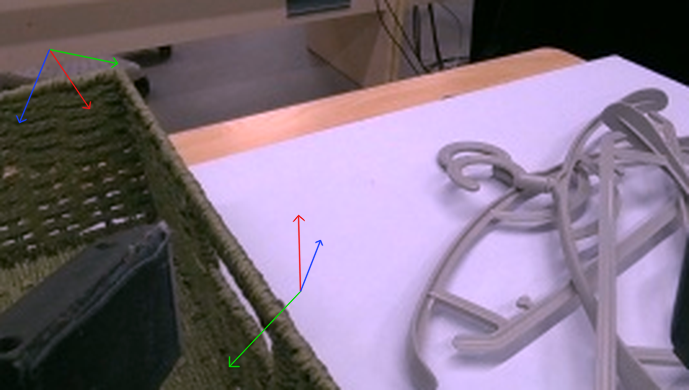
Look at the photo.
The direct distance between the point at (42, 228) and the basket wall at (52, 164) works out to 4.5 centimetres.
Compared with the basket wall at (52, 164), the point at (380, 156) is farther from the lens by 14.7 centimetres.
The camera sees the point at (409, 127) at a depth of 55.1 centimetres.
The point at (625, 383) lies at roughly 29.4 centimetres from the camera.
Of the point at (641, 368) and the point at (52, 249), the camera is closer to the point at (641, 368).
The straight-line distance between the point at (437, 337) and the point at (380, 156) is 21.0 centimetres.
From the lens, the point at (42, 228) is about 37.0 centimetres away.
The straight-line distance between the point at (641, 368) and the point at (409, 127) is 32.2 centimetres.
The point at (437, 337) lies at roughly 33.5 centimetres from the camera.
